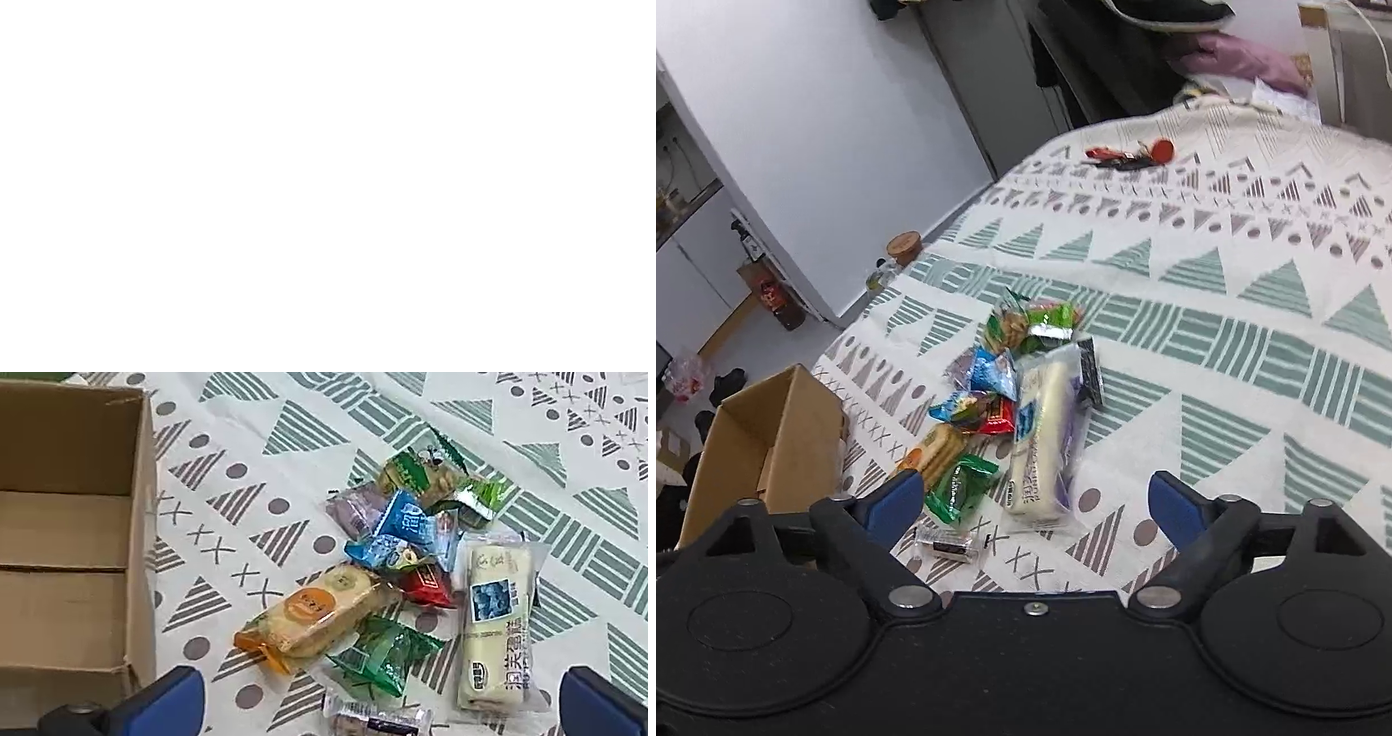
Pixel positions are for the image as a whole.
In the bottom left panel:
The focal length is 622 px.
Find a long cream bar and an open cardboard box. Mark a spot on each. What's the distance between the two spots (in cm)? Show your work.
Long cream bar: at (497, 621), depth: about 37.7 cm
Open cardboard box: at (15, 544), depth: about 35.8 cm
Gap in the image plane: about 31.7 cm
Depth gap = 37.7 - 35.8 = 1.9 cm
Total distance = sqrt(gap in the image plane^2 + depth gap^2) = sqrt(31.7^2 + 1.9^2) = 31.8 cm
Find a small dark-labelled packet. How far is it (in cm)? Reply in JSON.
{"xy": [378, 724], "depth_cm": 33.0}
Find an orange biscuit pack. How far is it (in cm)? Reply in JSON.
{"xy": [315, 612], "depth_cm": 36.6}
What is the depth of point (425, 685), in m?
0.374
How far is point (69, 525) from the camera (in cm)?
38.2
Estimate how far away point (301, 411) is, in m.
0.529
